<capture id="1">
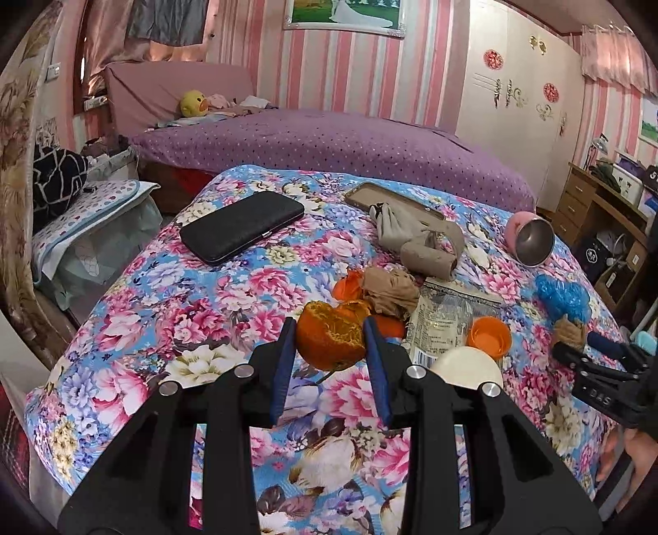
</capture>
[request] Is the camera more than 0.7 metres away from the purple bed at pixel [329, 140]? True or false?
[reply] true
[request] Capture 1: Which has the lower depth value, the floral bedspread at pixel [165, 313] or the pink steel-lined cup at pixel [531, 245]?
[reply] floral bedspread
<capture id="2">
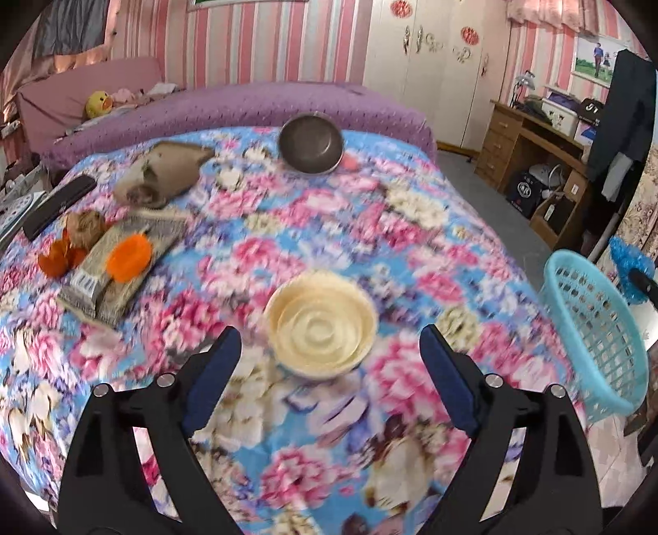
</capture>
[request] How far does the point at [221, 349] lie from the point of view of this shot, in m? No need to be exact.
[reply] 0.09
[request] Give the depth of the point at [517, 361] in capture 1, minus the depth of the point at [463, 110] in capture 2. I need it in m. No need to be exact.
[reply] -1.86
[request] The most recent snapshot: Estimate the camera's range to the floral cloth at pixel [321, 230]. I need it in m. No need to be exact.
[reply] 0.22
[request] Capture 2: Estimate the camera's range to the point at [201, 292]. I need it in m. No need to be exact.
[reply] 0.16
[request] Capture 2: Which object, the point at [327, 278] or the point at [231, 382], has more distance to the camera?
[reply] point at [327, 278]
